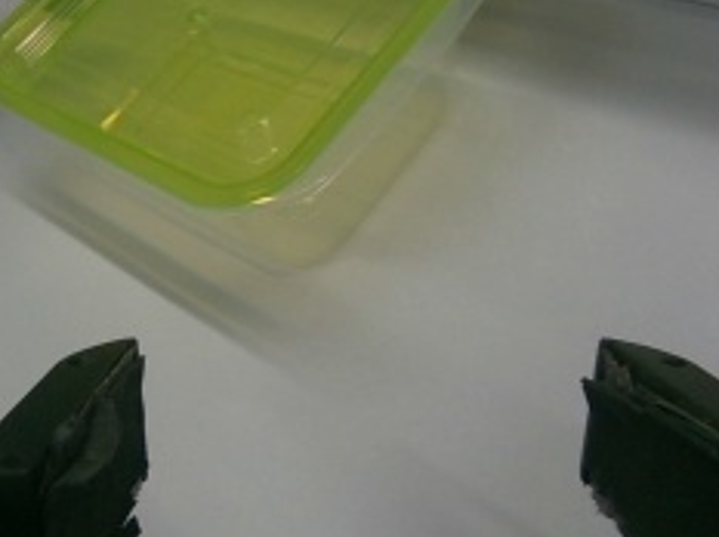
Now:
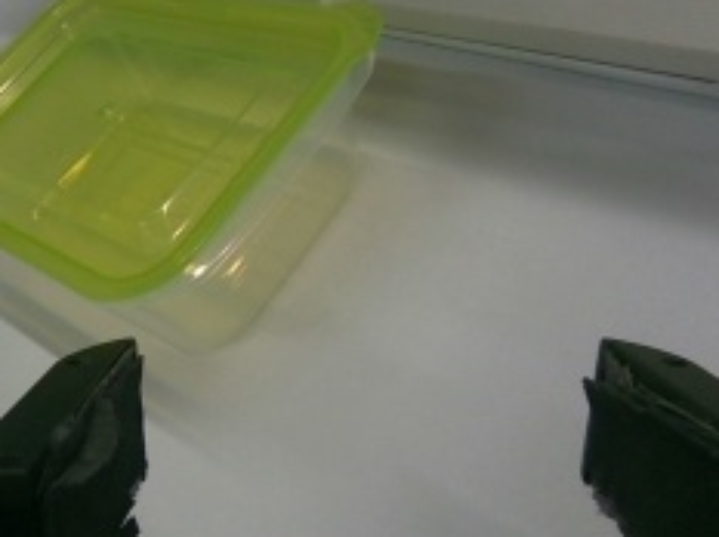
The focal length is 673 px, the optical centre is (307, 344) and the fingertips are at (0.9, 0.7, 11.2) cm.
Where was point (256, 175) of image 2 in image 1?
[356, 103]
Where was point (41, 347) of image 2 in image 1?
[109, 261]
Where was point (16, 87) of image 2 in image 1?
out of view
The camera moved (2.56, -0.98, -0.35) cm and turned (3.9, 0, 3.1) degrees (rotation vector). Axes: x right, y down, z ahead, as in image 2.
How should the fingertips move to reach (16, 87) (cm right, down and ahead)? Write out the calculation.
Match in image 1: out of view, so can't triangulate
Estimated depth ≈ 24.7 cm
Right of the camera = (x − centre x) × depth ÷ focal length = (16 − 307) × 24.7 ÷ 673 = -10.7 cm
Down from the camera = (y − centre y) × depth ÷ focal length = (87 − 344) × 24.7 ÷ 673 = -9.4 cm
Offset = (right, down, depth) − fingertips = (-10.7, -9.4, 24.7) − (0.9, 0.7, 11.2) = (-11.6, -10.1, 13.5) cm
Would closing now pinch that exact spot? no
